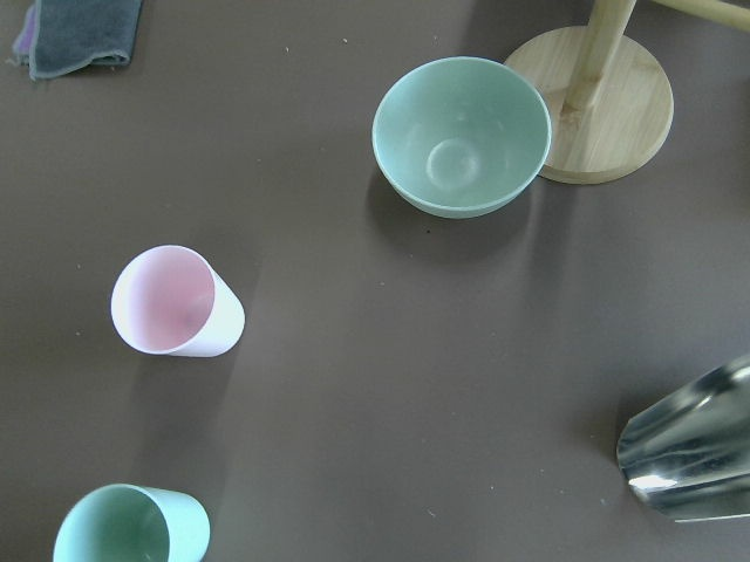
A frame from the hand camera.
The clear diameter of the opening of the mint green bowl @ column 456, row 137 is 12.6 centimeters.
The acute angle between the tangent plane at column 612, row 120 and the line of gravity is 88°.
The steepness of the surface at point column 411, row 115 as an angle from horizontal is 63°.
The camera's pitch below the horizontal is 71°.
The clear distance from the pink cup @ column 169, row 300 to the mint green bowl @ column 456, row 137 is 14.3 centimeters.
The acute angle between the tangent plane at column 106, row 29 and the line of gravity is 87°.
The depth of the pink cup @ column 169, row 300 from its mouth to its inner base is 8.1 centimeters.
